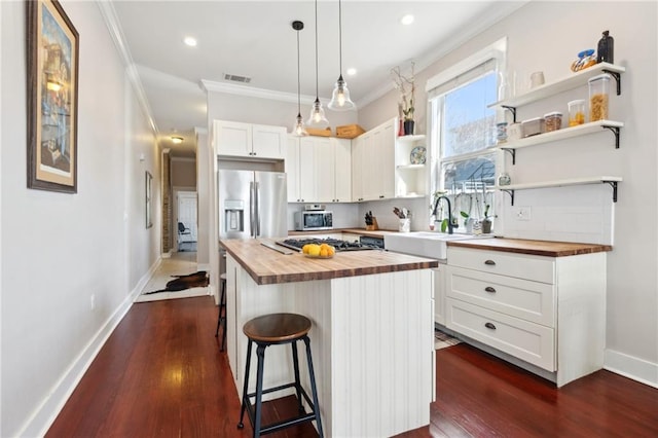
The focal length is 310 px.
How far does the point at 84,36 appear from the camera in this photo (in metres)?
2.42

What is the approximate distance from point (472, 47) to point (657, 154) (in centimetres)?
193

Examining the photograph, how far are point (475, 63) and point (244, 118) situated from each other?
310 centimetres

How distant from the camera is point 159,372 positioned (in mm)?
2283

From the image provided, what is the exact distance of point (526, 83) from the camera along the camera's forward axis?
106 inches

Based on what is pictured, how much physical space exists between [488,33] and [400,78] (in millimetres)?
1253

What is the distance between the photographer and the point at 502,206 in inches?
116

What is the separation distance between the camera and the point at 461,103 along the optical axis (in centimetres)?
348

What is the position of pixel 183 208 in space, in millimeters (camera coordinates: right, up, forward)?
(-4654, 345, 9984)

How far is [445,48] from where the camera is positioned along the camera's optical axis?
3.46m

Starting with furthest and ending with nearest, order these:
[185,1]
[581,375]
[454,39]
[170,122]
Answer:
[170,122] → [454,39] → [185,1] → [581,375]

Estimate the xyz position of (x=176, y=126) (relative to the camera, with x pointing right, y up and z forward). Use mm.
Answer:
(-3202, 1930, 6547)

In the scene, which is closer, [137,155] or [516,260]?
[516,260]

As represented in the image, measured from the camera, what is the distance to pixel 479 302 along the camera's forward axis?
96.9 inches

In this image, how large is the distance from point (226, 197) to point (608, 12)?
3.83 meters

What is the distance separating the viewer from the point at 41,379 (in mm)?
1680

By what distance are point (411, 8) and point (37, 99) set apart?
2882 mm

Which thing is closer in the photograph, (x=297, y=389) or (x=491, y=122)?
(x=297, y=389)

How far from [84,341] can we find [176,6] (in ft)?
9.53

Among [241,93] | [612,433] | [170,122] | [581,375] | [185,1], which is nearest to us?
[612,433]

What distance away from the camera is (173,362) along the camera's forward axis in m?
2.45

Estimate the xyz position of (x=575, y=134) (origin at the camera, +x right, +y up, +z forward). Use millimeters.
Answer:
(1814, 625, 2299)

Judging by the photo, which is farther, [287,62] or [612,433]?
[287,62]
